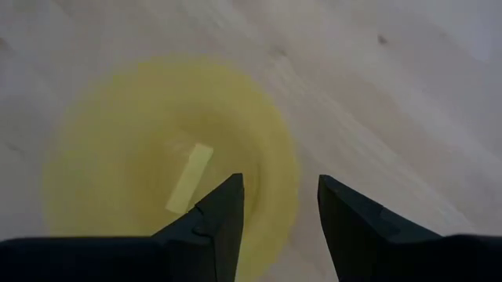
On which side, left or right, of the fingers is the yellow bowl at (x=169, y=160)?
Horizontally, the yellow bowl at (x=169, y=160) is offset from the gripper to the left.

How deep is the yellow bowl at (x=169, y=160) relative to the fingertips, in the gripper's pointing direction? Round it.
The gripper's remaining advance to be level with the yellow bowl at (x=169, y=160) is 2 inches.

